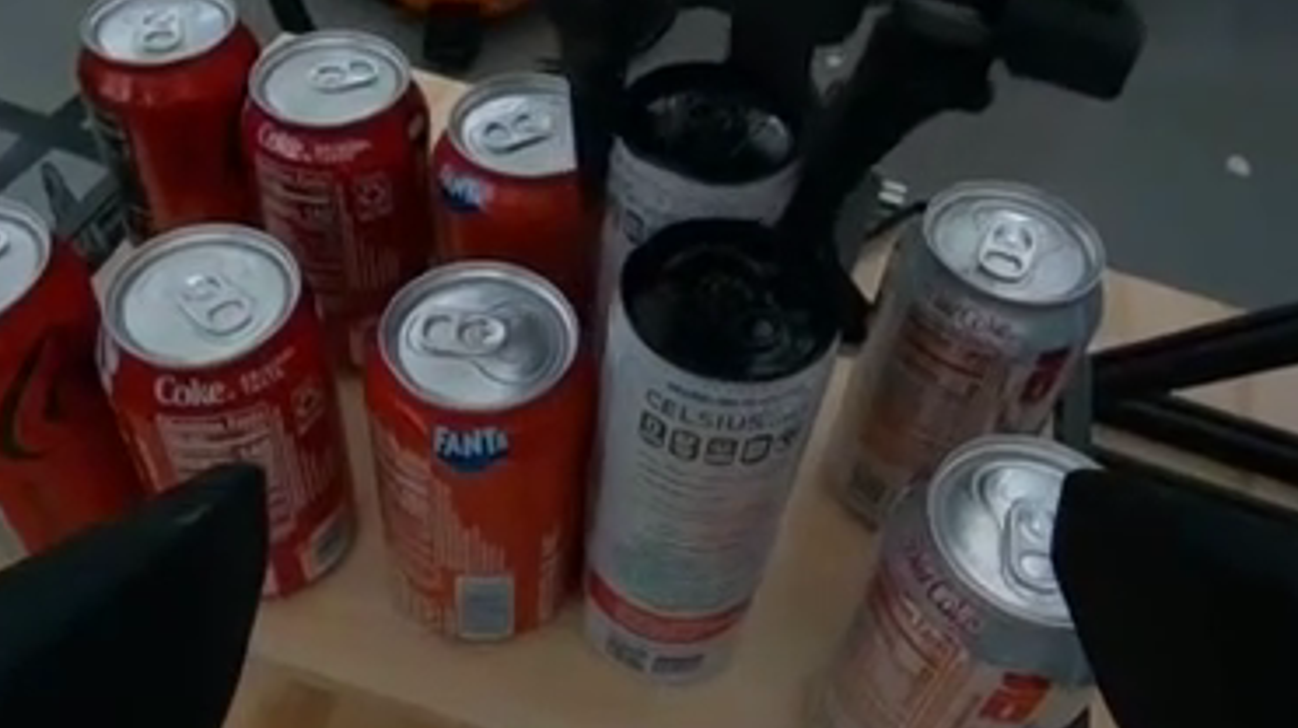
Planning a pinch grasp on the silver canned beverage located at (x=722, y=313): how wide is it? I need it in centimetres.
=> It's about 5.2 centimetres across.
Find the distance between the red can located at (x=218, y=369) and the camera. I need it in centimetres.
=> Depth: 30.3 centimetres.
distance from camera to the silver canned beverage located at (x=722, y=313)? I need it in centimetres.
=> Somewhere near 27.5 centimetres.
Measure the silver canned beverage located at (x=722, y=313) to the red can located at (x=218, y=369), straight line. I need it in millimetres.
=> About 134 millimetres, straight-line.
